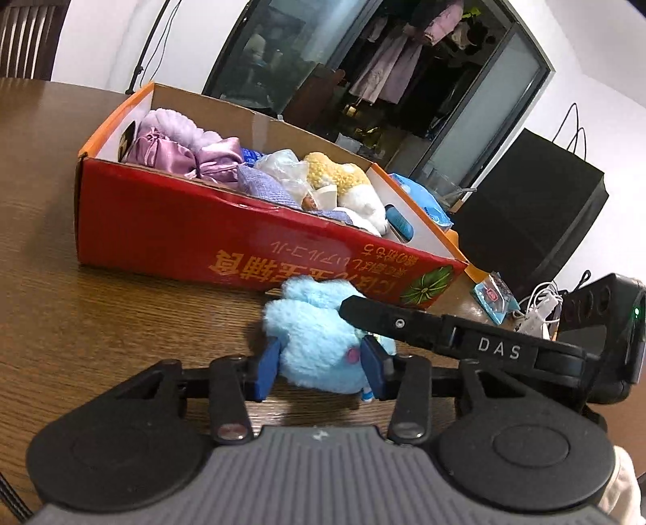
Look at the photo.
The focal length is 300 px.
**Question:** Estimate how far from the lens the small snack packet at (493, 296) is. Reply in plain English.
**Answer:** Approximately 42.7 centimeters.

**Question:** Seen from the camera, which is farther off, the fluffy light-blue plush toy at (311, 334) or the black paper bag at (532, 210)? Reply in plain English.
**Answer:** The black paper bag.

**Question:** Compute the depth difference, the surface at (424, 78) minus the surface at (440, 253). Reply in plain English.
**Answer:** Approximately 226.4 centimeters.

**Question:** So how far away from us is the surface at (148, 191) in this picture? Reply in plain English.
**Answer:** 12.3 centimeters.

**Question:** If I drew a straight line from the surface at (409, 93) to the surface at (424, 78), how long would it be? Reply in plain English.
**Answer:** approx 25.3 centimeters

